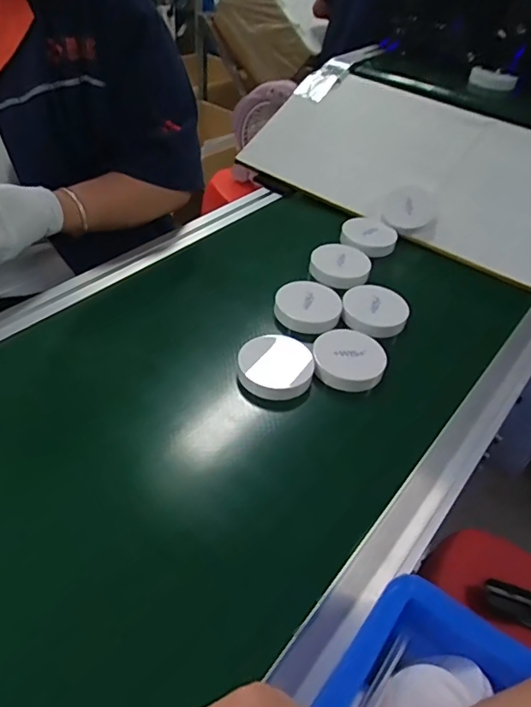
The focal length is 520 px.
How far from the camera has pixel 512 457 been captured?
0.799 metres

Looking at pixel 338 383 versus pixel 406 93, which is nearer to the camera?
pixel 338 383

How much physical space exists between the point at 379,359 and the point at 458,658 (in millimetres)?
287

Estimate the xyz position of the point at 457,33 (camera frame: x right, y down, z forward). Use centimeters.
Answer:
(35.2, -58.5, 95.6)

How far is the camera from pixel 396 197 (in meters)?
0.756

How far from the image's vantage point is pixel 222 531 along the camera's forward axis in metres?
0.723

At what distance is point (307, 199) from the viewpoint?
843mm

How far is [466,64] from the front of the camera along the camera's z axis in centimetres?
92.5

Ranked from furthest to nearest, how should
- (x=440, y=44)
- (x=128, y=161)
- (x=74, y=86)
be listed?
(x=440, y=44), (x=128, y=161), (x=74, y=86)

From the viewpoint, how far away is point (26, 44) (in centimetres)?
58.6

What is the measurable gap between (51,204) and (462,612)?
559 millimetres

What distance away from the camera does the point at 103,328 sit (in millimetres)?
755

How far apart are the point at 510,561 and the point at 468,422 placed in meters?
0.518

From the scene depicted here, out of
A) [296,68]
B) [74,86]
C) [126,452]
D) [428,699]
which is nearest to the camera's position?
[428,699]

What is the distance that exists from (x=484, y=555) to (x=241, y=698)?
83.3 centimetres

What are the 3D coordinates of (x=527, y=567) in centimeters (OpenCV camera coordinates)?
(46.0, 37.5, 91.8)

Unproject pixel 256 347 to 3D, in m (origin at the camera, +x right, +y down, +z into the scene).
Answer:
(-0.009, -0.006, 0.527)

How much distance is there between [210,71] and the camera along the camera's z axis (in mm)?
2538

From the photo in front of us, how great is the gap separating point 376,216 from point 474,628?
1.936 feet

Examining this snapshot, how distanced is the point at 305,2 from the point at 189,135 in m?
1.897

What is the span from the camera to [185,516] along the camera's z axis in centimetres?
73.6

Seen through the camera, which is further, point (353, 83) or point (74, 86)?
point (353, 83)

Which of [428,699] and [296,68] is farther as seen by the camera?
[296,68]
